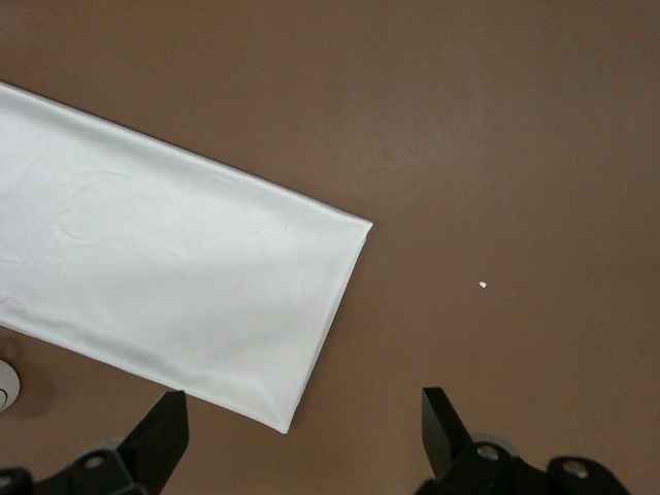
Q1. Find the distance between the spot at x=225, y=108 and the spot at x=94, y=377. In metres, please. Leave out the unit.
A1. 0.463

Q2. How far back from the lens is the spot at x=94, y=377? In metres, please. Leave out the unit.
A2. 0.622

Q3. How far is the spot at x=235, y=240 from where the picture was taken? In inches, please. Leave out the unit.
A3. 23.3

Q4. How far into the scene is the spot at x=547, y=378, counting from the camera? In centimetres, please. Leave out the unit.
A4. 60.8

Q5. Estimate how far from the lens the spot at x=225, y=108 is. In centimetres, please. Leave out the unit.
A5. 57.3

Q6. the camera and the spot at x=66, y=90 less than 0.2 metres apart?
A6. no

